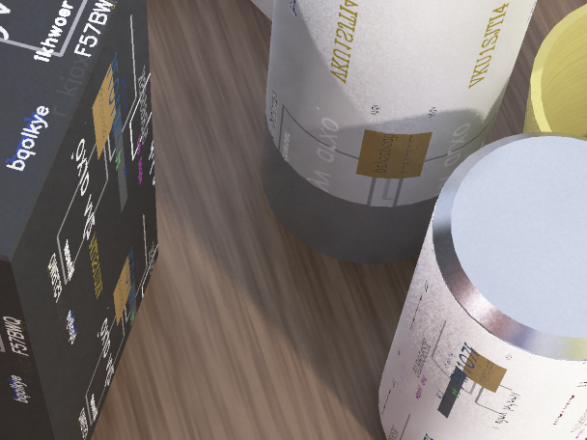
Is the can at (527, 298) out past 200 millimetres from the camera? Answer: Yes
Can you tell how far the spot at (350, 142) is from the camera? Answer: Around 408 millimetres
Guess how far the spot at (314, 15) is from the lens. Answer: Around 371 millimetres
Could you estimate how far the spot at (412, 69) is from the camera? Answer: Around 371 millimetres
